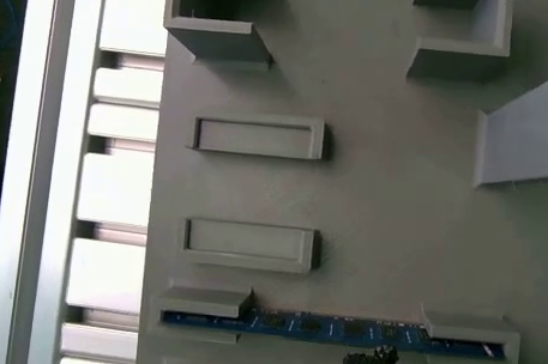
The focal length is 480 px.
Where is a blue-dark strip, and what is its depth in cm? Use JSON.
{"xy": [303, 326], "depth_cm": 19.1}
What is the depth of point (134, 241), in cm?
21.9
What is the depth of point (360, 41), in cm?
20.9
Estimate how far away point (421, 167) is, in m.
0.208
